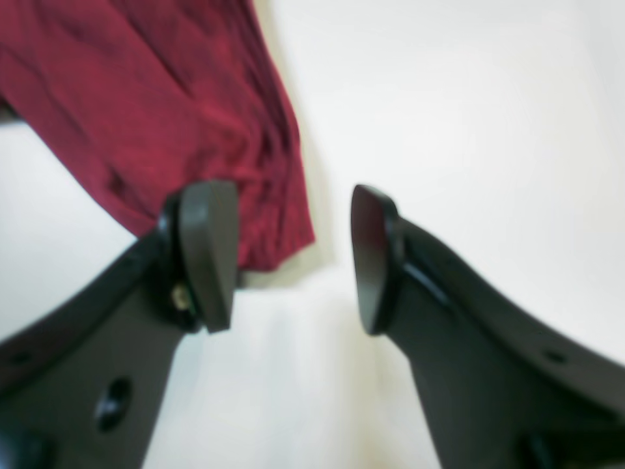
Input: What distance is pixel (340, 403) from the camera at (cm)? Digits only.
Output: 16.3
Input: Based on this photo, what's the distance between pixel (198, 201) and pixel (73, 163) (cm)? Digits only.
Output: 13.3
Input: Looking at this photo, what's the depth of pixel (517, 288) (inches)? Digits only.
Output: 6.7
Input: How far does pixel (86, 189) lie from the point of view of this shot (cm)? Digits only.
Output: 17.5
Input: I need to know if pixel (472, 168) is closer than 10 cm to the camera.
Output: no
